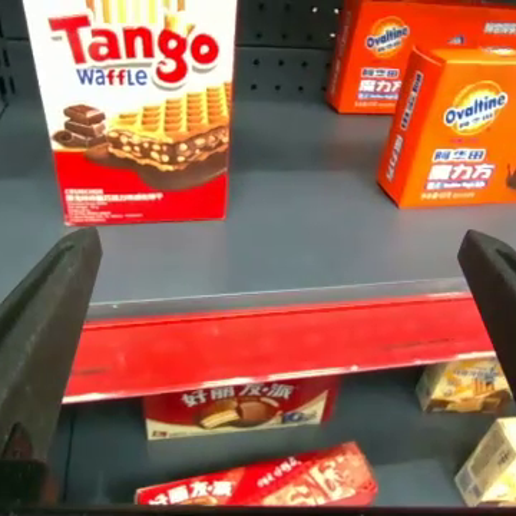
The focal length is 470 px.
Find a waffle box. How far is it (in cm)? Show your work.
Position in the image: (138, 106)
Endpoints: (45, 113), (231, 113)
Apparent size = 231 - 45 = 186 px
Actual size ≈ 10.6 cm
Depth = focal length · actual size / apparent size = 470 · 10.6 / 186 = 26.8 cm
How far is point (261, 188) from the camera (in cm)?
35.1
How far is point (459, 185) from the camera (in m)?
0.338
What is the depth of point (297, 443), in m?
0.661
